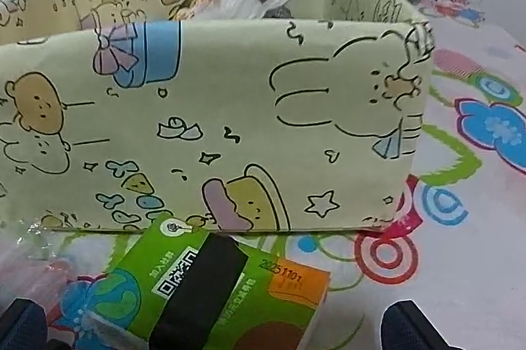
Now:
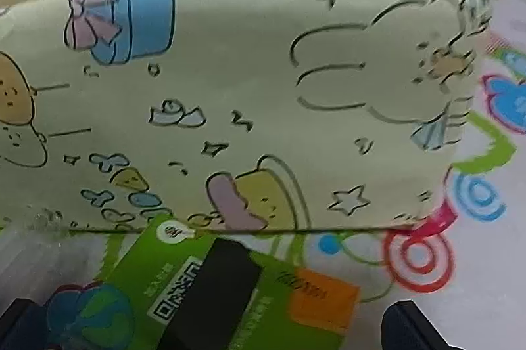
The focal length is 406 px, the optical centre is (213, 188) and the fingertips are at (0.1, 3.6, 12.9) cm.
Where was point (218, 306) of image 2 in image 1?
[211, 285]
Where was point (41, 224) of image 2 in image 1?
[56, 226]
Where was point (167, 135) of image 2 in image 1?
[171, 146]
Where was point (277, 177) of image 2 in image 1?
[260, 183]
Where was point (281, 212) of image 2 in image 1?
[265, 214]
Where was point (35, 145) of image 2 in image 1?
[60, 153]
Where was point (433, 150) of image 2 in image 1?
[392, 159]
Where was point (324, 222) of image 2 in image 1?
[302, 223]
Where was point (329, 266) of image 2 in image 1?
[306, 260]
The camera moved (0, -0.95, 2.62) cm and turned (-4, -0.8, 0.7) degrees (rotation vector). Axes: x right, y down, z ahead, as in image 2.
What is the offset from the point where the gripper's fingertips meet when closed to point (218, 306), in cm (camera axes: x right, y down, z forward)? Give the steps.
Same point in image 1: (211, 285)
Lens distortion: small
Corrected for the turn = (211, 285) rotated by (4, 0.8, -0.7) degrees = (218, 255)
Parallax in y = 255 - 306 = -51 px
Pixels from centre = 255 - 188 = 67 px
Depth = (focal length * move down - pixels from centre * move ahead) / parallax = (406 * (-0.95) - 67 * 2.62) / (-51) = (-385.7 - 175.54) / (-51) = -561.24 / (-51) = 11.0 cm
Right of the camera = (x - centre x) * depth / focal length = (218 - 213) * 11.0 / 406 = 0.1 cm
Down from the camera = (y - centre y) * depth / focal length = (306 - 188) * 11.0 / 406 = 3.2 cm
From the fingertips = (right, down, depth) - fingertips = (0.1, 3.2, 11.0) - (0.1, 3.6, 12.9) = (0.0, -0.4, -1.9) cm
Would the fingertips close on that exact spot? yes
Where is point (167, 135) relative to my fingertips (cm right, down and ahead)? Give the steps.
Same point in image 1: (171, 146)
Lens distortion: small
Corrected for the turn = (171, 146) rotated by (4, 0.8, -0.7) degrees = (176, 118)
Parallax in y = 118 - 135 = -17 px
Pixels from centre = 118 - 188 = -70 px
Depth = (focal length * move down - pixels from centre * move ahead) / parallax = (406 * (-0.95) - (-70) * 2.62) / (-17) = (-385.7 - (-183.4)) / (-17) = -202.3 / (-17) = 11.9 cm
Right of the camera = (x - centre x) * depth / focal length = (167 - 213) * 11.9 / 406 = -1.3 cm
Down from the camera = (y - centre y) * depth / focal length = (135 - 188) * 11.9 / 406 = -1.6 cm
From the fingertips = (right, down, depth) - fingertips = (-1.3, -1.6, 11.9) - (0.1, 3.6, 12.9) = (-1.4, -5.2, -1.0) cm
Would the fingertips close on that exact spot? no
